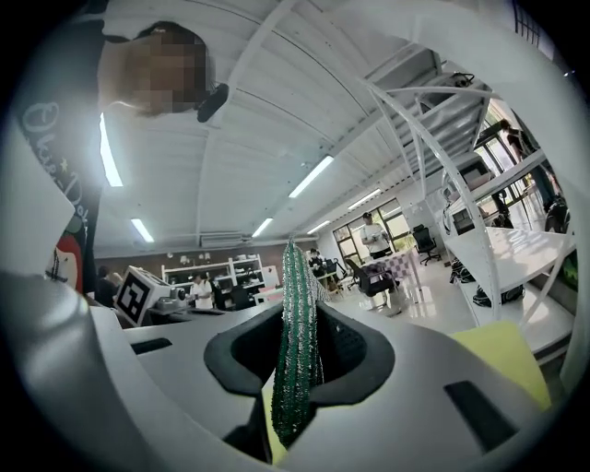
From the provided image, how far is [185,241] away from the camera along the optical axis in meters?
3.558

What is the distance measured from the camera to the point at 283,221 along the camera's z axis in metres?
5.084

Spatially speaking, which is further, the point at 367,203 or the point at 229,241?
the point at 367,203

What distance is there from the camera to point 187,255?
3.398 m

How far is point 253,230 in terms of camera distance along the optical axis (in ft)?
15.906

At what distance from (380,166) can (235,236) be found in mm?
5022

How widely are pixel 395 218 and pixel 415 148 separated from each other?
434.9 centimetres

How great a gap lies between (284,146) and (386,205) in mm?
4823

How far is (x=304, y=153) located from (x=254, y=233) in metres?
2.881

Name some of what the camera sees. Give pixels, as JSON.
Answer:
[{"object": "scrubber", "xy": [298, 369]}]

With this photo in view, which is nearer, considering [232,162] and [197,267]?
[232,162]

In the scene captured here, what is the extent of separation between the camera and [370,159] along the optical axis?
9.970 ft

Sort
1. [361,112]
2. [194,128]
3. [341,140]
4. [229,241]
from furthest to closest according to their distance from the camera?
[229,241]
[341,140]
[361,112]
[194,128]

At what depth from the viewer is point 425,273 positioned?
8.465 ft

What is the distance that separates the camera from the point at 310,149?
233.5 cm

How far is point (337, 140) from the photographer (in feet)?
7.418

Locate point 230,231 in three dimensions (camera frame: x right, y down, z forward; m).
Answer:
(-2.400, -0.092, 4.336)

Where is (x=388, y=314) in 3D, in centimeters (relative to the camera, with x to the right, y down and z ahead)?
(125.4, 117.4, 167.1)
